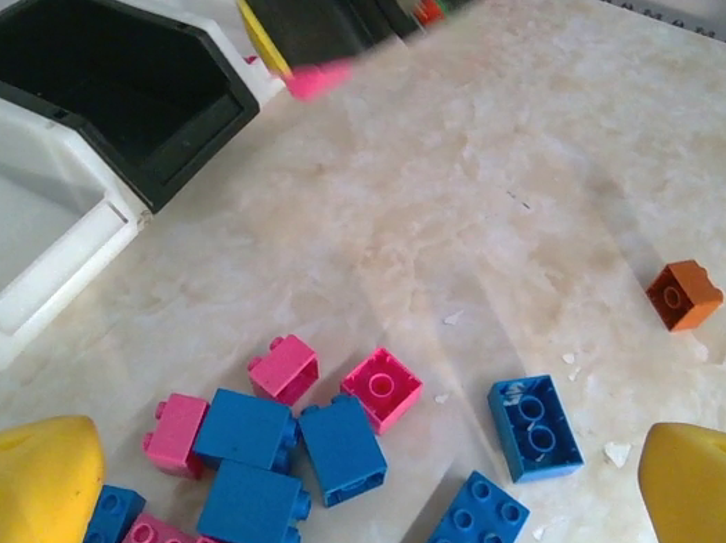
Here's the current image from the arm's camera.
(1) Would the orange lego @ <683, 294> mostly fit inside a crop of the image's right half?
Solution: yes
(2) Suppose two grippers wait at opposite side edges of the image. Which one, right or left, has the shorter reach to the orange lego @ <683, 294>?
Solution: right
